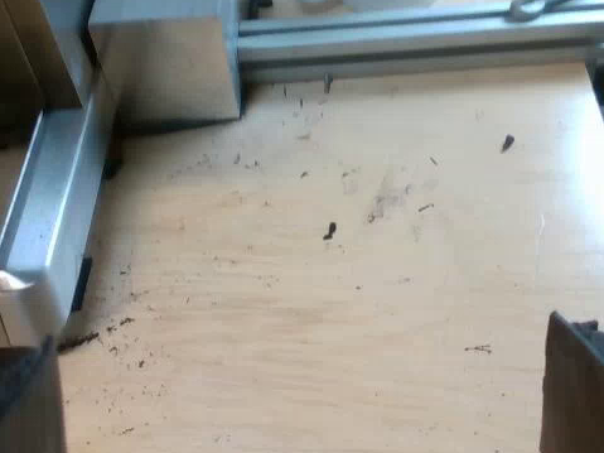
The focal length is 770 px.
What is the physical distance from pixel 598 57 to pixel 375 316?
24.0 cm

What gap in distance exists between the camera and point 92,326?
1.321 ft

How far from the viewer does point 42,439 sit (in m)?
0.093

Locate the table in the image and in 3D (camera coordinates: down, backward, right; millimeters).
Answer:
(333, 232), at (3, -425, 17)

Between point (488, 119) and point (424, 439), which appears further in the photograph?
point (488, 119)

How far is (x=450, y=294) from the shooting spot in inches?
15.36

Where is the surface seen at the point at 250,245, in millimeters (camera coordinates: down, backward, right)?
(11, -426, -29)

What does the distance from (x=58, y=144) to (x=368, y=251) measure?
17.6 centimetres

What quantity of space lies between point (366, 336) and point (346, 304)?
2.1cm

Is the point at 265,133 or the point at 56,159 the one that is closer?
the point at 56,159

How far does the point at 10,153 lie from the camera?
0.407 meters

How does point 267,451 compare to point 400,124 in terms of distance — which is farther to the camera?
point 400,124

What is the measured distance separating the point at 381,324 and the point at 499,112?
16.9 centimetres

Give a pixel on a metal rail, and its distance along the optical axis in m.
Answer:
[421,27], 0.484 m

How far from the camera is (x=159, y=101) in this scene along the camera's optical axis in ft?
1.571

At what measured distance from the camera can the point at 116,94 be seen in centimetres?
47.3

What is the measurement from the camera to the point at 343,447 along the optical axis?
0.344m

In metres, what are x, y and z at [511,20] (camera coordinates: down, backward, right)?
(-0.127, -0.478, 0.129)

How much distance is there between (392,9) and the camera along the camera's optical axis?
53.5 cm
